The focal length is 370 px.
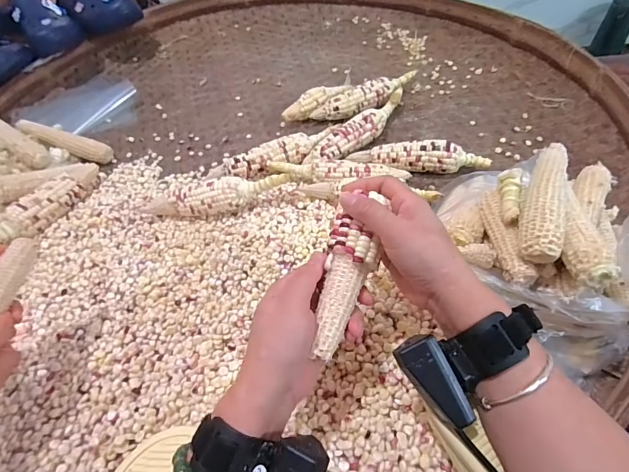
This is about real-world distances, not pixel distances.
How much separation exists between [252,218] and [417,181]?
271 millimetres

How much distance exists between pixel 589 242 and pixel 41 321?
645 mm

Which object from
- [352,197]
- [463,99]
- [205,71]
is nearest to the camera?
[352,197]

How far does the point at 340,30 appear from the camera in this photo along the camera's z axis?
0.970 m

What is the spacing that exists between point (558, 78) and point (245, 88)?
0.647 meters

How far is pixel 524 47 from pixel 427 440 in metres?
0.787

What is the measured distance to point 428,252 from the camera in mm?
268

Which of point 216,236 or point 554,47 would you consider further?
point 554,47

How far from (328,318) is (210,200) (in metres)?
0.325

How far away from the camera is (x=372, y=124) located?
2.087ft

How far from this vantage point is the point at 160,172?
70.3 cm

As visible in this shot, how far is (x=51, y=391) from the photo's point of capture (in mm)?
448

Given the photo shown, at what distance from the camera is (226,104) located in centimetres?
82.6

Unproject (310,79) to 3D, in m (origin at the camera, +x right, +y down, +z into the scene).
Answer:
(-0.006, -0.352, 0.836)

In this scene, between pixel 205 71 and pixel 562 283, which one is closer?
pixel 562 283

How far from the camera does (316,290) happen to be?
1.038 feet

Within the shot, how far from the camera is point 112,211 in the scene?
625 mm

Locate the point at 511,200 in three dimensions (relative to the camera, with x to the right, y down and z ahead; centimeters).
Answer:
(20.2, -3.6, 35.9)

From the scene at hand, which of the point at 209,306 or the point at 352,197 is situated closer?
the point at 352,197

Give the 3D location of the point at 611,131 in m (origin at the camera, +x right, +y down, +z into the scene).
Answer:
(0.488, -0.172, 0.562)

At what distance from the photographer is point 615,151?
0.541 meters

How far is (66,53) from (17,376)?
30.95 inches

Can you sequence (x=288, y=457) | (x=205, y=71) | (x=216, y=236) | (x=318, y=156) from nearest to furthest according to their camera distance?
(x=288, y=457) → (x=216, y=236) → (x=318, y=156) → (x=205, y=71)
